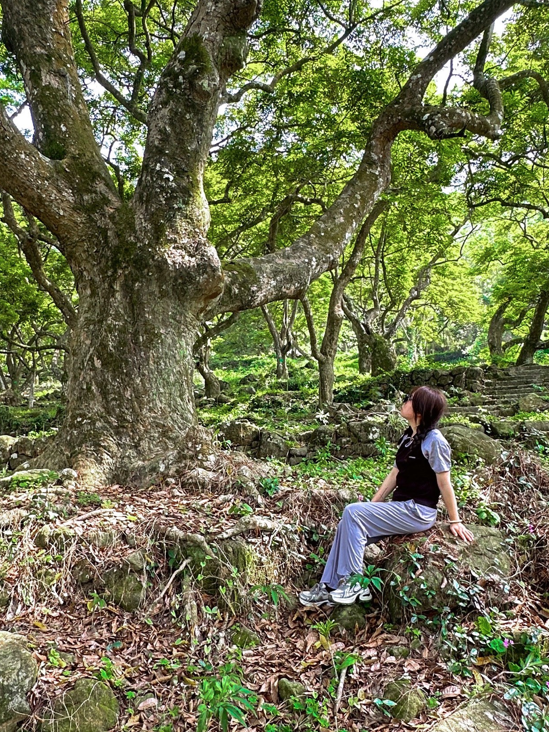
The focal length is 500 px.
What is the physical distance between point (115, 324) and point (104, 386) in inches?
23.7

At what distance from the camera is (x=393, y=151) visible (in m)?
11.3

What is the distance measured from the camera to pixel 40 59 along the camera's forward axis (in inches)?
201

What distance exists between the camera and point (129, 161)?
1084cm

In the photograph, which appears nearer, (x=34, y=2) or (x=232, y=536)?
(x=232, y=536)

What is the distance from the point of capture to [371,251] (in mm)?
18162

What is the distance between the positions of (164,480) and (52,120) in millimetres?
3715

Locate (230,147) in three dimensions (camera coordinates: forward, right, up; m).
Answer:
(10.82, -0.94, 4.52)

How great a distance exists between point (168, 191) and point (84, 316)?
1.49 m

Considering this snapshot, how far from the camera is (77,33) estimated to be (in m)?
9.40

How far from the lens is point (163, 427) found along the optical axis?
477 centimetres

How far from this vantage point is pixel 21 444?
7242 mm

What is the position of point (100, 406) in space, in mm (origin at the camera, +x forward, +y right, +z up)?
(4710, -1662, -406)

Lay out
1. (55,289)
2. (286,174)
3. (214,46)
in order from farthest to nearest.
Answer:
(286,174) > (55,289) > (214,46)

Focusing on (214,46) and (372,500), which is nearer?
(372,500)

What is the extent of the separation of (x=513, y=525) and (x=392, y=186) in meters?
8.65

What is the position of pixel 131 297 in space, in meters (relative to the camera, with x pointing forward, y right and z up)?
(4.90, -1.40, 0.65)

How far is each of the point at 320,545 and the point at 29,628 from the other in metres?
2.06

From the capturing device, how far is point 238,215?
42.7ft

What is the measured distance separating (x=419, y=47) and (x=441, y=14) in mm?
526

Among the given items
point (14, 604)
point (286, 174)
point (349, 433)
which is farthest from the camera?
point (286, 174)

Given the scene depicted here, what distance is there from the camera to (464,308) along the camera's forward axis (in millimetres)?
23194

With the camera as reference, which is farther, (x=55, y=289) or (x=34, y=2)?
(x=55, y=289)
